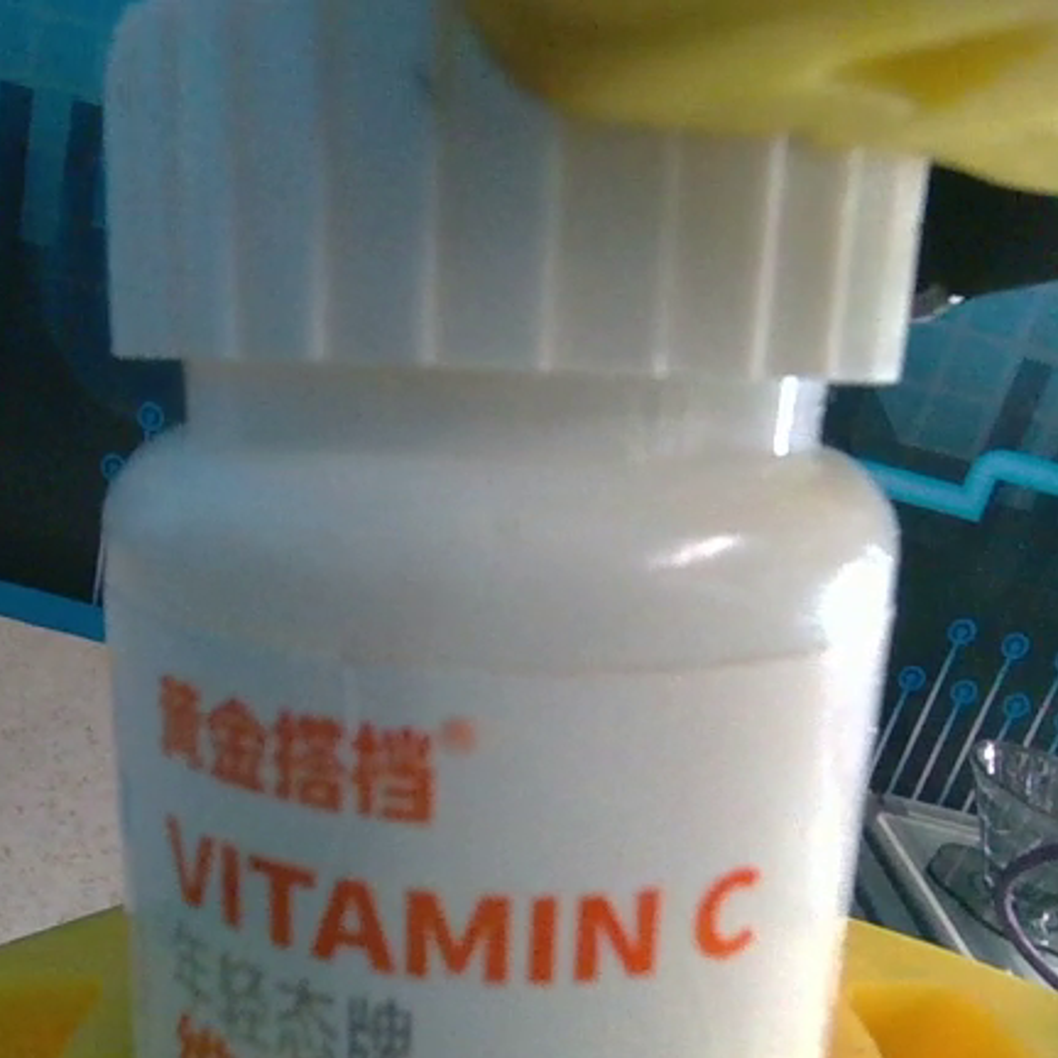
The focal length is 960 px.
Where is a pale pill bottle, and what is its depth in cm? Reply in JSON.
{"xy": [500, 574], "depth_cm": 4.0}
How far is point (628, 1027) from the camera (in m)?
0.04
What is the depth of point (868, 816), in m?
0.61
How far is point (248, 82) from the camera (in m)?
0.04
